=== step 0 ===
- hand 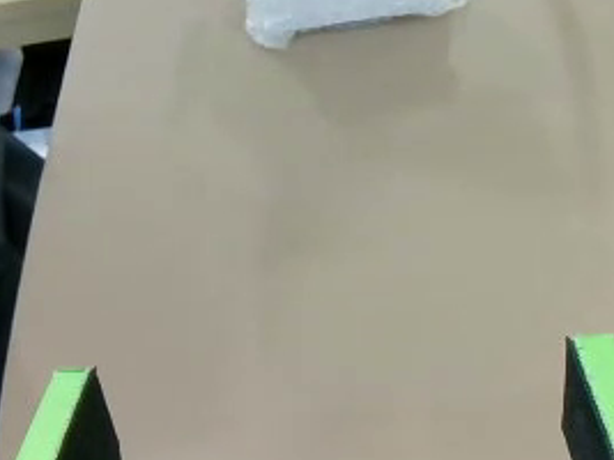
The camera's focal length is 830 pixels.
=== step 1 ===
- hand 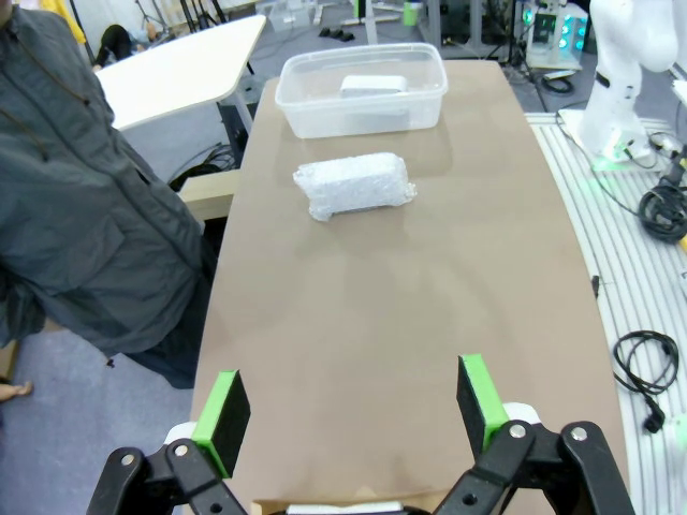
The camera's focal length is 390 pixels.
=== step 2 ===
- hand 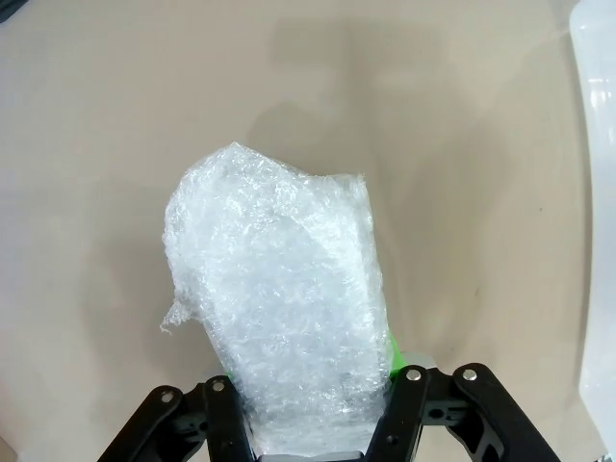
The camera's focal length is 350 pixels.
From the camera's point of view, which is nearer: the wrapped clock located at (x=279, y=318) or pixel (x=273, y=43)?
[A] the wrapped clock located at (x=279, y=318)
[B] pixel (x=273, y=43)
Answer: A
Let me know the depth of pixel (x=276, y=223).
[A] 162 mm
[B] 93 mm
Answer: B
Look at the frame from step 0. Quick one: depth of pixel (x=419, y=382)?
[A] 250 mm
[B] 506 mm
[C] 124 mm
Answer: B
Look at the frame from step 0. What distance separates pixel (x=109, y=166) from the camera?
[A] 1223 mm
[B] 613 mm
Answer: B
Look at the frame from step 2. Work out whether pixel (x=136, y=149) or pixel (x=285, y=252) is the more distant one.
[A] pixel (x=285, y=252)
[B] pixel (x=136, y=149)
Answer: B
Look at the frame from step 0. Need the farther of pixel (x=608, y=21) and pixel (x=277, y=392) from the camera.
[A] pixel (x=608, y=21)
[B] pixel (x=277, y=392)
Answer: A
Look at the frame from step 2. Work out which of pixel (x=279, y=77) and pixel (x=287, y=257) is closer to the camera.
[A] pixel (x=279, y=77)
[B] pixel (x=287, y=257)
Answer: B
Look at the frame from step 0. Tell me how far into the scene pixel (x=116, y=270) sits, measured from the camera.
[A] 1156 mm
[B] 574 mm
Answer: B
